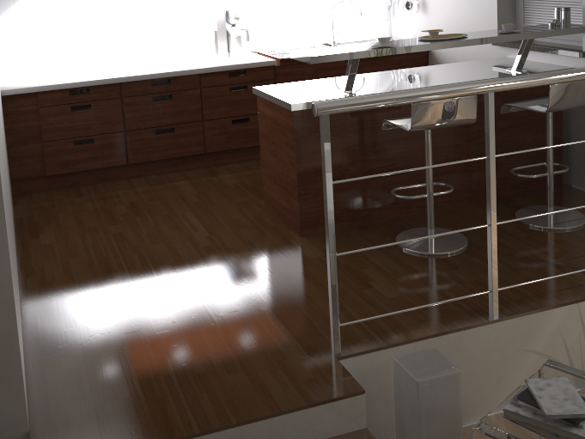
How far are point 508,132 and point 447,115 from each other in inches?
42.5

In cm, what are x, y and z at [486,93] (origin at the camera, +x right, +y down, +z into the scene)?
(81, -53, 317)

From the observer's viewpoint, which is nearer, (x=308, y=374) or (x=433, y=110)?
(x=308, y=374)

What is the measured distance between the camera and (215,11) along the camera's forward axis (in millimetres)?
5985

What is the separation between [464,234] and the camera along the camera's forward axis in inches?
175

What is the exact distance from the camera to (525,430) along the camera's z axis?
287 cm

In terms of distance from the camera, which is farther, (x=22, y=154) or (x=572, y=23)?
(x=22, y=154)

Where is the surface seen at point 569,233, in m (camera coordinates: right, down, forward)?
(1.52, 0.06, 4.38)

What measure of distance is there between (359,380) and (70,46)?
3837 millimetres

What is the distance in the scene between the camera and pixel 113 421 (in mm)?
2886

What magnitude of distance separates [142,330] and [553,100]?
2448mm

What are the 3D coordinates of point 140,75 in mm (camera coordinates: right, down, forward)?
(-1134, -1059, 5492)

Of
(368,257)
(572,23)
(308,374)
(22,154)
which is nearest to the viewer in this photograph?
(308,374)

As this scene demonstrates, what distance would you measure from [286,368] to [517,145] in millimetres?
2463

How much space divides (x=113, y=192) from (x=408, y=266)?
238 centimetres

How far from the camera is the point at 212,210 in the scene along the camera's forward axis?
5003mm

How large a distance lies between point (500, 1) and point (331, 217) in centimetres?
312

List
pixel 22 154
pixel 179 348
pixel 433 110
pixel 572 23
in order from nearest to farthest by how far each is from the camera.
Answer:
pixel 179 348 → pixel 433 110 → pixel 572 23 → pixel 22 154

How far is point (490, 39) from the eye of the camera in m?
4.37

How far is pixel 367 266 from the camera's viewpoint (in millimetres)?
4070

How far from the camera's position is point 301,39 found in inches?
259

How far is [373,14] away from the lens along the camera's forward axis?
6.76 metres

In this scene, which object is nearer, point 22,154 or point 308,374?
point 308,374
